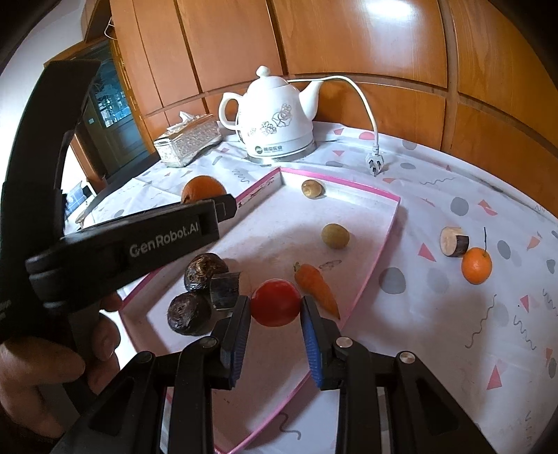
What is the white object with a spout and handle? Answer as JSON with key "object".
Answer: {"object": "kettle"}
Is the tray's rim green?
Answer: No, it's pink.
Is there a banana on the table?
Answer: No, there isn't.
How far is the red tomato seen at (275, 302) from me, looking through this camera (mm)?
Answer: 116
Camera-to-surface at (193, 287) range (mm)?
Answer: 196
